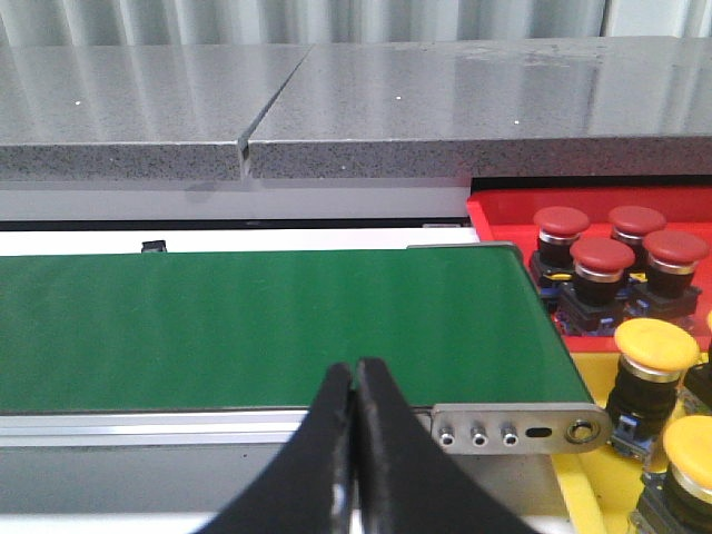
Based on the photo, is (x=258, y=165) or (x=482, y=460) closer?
(x=482, y=460)

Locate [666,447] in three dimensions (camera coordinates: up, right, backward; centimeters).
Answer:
(-7.8, 12.7, -22.4)

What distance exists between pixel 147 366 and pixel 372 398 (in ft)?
0.718

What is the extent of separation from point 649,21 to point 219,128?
0.961 metres

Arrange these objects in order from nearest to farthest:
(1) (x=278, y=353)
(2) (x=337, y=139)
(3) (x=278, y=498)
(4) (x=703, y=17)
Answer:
(3) (x=278, y=498) → (1) (x=278, y=353) → (2) (x=337, y=139) → (4) (x=703, y=17)

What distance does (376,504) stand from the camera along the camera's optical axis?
69 mm

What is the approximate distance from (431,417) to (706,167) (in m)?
0.423

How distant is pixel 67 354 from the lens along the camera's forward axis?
0.957ft

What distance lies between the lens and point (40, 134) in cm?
55.1

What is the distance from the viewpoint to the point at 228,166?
52.6 cm

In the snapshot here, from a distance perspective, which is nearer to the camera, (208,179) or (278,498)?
(278,498)

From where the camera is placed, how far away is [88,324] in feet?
1.033

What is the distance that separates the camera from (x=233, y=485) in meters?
0.276

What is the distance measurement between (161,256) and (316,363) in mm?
160

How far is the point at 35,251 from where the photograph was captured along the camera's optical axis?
0.539 meters

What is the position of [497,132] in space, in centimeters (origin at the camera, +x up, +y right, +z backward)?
(11.6, 13.9, -52.4)

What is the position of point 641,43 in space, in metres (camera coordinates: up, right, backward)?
(0.351, 0.482, -0.922)

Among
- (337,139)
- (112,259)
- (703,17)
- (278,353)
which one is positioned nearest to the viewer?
(278,353)

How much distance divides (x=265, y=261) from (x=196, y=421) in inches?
5.33

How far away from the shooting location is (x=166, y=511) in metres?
0.287

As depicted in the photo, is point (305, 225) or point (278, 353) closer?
point (278, 353)

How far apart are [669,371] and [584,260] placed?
0.100 meters

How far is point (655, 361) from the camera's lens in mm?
266
